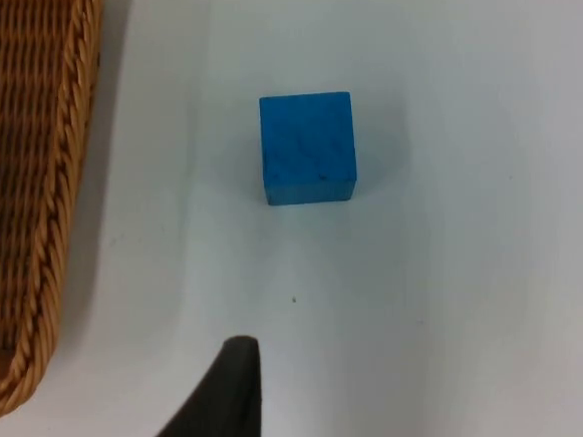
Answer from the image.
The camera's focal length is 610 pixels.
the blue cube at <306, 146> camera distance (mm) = 320
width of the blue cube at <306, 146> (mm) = 49
